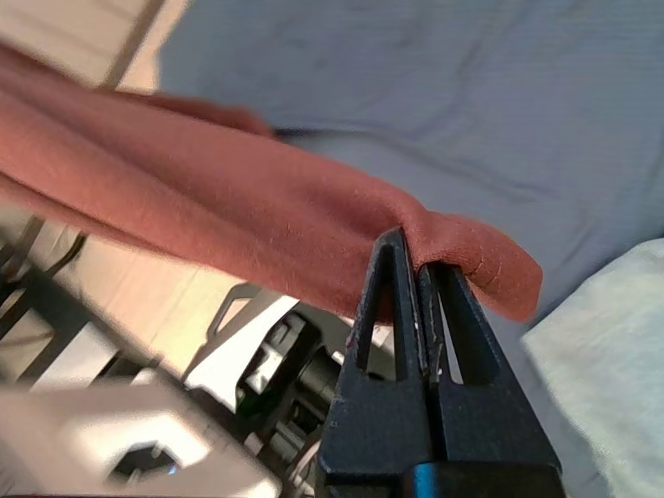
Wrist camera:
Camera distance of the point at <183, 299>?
1.346 m
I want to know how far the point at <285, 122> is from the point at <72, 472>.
0.374 m
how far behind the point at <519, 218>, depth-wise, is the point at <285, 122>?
0.110 m
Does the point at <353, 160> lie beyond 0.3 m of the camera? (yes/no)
Yes
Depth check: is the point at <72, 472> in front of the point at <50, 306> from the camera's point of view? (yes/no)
Yes
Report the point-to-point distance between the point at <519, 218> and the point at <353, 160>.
0.179 m
